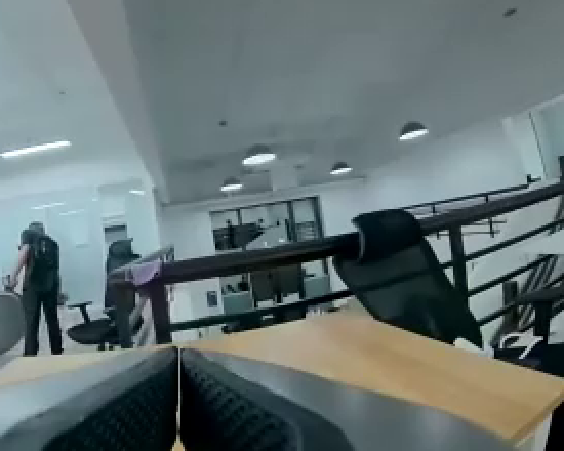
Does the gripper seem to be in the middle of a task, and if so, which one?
No clear task; nothing is visibly held

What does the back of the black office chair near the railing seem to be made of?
Mesh fabric

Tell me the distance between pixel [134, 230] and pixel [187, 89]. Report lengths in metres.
2.60 m

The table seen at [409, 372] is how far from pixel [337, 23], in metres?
3.67 m

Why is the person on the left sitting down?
The person on the left is actually standing, not sitting.

